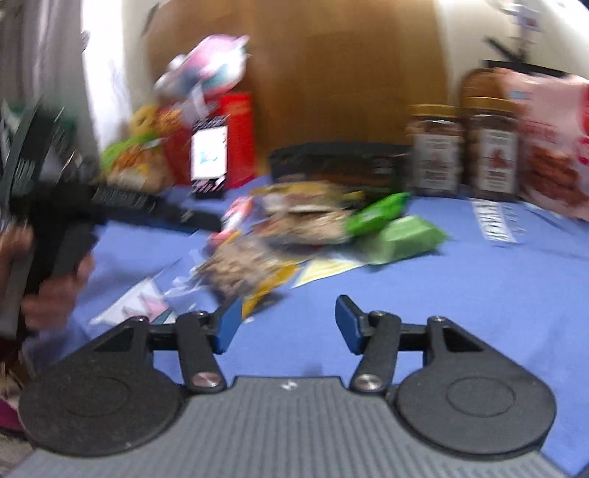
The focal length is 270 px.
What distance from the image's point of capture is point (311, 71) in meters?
0.484

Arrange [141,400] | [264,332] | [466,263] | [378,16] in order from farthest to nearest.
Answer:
[378,16] → [466,263] → [264,332] → [141,400]

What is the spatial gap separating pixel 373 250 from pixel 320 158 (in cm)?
13.2

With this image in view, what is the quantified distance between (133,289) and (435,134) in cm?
46.5

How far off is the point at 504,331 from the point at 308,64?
1.803 feet

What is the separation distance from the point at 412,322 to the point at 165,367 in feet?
0.574

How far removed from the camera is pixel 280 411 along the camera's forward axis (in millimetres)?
47

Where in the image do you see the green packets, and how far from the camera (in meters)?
(401, 231), 0.254 meters

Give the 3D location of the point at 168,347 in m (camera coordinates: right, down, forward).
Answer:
(-0.041, 0.039, 0.082)

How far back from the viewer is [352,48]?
0.427m

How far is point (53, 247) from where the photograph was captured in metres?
0.150

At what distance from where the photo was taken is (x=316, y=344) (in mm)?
172

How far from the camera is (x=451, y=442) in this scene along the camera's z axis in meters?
0.032

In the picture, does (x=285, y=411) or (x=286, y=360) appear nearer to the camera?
(x=285, y=411)

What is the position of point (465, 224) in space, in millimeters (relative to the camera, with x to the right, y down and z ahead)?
(223, -12, 288)

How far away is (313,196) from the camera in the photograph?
0.299 m

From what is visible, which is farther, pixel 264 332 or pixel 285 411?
pixel 264 332

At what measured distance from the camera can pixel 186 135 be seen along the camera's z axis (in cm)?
52.8
